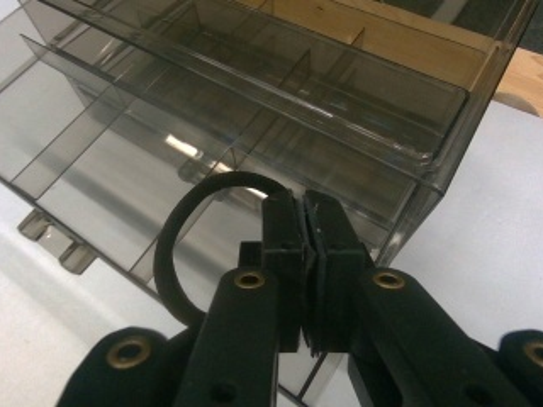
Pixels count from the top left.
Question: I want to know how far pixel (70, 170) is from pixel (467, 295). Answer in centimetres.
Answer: 26.9

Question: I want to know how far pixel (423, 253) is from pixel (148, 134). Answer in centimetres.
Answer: 20.4

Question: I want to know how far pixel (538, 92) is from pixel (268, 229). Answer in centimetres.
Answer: 33.1

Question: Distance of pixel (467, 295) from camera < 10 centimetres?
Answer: no

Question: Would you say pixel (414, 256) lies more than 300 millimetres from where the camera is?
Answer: no

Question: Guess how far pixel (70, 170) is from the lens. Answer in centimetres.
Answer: 25.7

